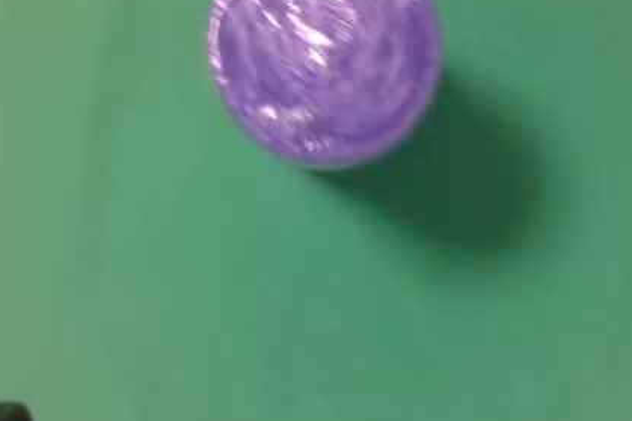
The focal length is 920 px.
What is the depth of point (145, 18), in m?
0.359
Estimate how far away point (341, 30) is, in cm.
24.4
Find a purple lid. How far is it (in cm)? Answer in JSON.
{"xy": [325, 43], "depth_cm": 24.4}
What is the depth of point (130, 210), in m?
0.361
